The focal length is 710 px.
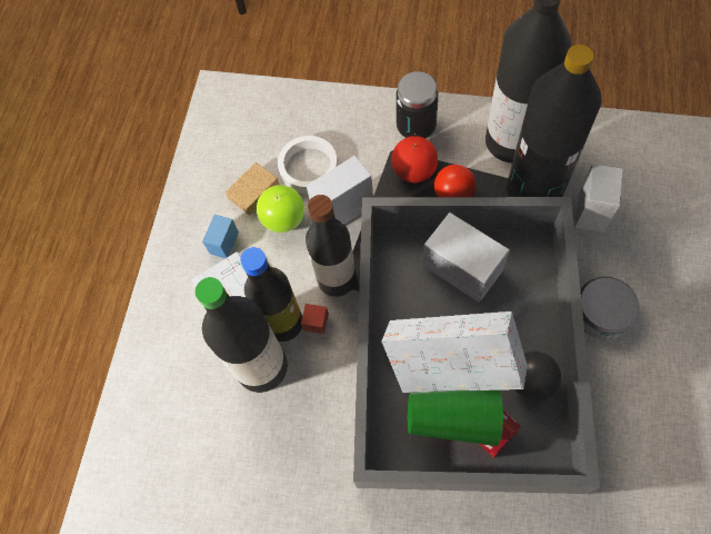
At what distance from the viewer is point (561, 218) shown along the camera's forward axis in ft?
3.329

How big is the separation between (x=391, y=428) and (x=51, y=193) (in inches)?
66.36

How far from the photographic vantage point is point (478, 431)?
86.5 centimetres

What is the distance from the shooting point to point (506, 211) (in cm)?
103.6

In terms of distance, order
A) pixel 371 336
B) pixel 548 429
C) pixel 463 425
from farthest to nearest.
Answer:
pixel 371 336 > pixel 548 429 > pixel 463 425

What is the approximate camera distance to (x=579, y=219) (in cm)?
105.5

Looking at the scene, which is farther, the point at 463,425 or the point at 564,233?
the point at 564,233

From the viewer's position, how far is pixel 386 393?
99.5 centimetres

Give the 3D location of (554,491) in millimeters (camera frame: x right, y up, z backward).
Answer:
(255, -287, -909)

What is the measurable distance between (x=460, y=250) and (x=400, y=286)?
0.380 feet

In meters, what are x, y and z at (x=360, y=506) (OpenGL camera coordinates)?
(0.007, -0.317, -0.940)

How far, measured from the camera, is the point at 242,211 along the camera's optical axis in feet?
3.701

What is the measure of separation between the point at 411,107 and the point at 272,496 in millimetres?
598

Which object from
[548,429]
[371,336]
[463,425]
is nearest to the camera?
[463,425]

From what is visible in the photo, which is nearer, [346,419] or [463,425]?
[463,425]

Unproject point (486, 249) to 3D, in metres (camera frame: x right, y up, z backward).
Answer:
(0.182, 0.024, -0.989)

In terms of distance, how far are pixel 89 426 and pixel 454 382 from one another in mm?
1380

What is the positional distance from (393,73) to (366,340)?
1579mm

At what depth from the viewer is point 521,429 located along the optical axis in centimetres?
96.3

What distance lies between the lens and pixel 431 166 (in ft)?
3.555

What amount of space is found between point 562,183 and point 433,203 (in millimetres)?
187

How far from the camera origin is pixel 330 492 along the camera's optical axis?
0.950 meters
